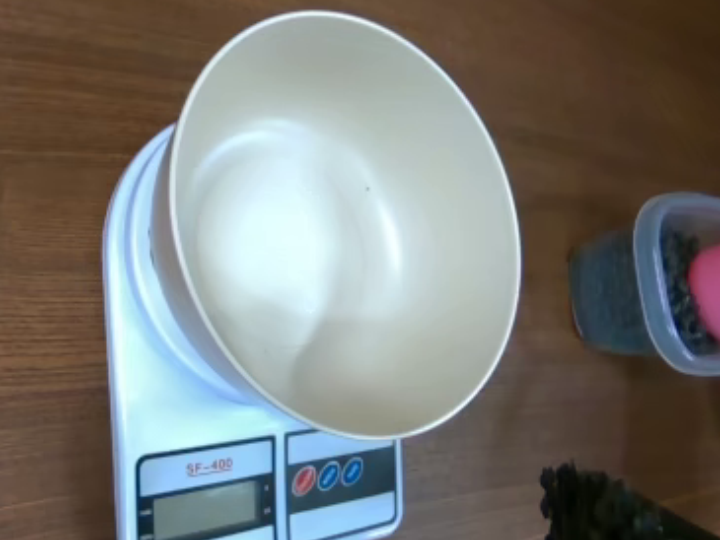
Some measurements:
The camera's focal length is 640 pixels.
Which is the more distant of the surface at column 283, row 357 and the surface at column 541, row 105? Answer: the surface at column 541, row 105
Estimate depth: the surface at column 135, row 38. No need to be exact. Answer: around 311 mm
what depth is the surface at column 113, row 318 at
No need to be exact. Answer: around 262 mm
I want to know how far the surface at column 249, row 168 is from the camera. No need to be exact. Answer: around 285 mm
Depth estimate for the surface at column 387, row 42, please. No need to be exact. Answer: around 274 mm
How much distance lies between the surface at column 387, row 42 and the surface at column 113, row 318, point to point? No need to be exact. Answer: around 165 mm
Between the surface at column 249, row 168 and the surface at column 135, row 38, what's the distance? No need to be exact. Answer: around 99 mm
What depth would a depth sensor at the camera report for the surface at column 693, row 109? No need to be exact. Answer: around 654 mm
